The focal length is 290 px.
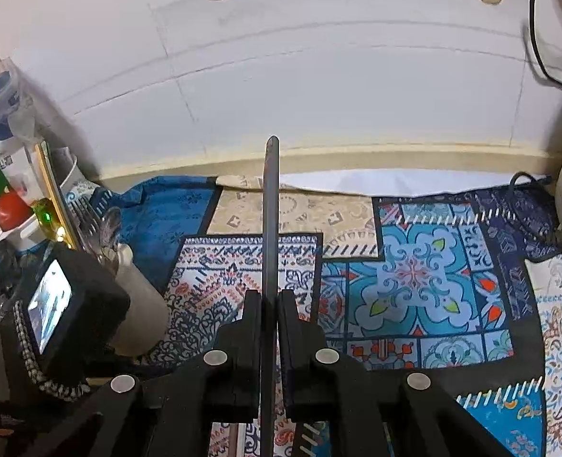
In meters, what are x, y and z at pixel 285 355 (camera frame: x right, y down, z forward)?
(0.002, 0.037, 0.081)

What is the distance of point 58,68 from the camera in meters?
0.303

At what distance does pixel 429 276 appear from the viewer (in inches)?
10.57

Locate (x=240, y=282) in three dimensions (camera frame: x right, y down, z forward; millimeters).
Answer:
(-42, 58, 307)

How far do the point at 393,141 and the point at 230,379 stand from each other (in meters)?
0.357

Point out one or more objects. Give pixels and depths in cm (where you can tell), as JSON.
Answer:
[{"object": "holder", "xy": [139, 293], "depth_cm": 24.3}, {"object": "dark grey chopstick", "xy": [271, 217]}, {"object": "tiled wall", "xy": [320, 78], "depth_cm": 30.7}]

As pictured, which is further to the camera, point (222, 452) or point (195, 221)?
point (195, 221)

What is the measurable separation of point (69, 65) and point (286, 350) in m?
0.469

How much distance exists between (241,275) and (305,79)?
0.768ft

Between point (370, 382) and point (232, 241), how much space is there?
296mm

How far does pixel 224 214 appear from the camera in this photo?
387 mm

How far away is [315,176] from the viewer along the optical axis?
1.241ft

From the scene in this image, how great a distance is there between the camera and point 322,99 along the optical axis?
327 mm

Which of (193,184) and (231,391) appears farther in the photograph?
(193,184)

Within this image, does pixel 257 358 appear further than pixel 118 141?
No

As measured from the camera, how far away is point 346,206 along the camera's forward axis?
354mm

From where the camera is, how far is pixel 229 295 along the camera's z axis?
0.298m

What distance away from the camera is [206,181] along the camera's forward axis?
1.308 ft
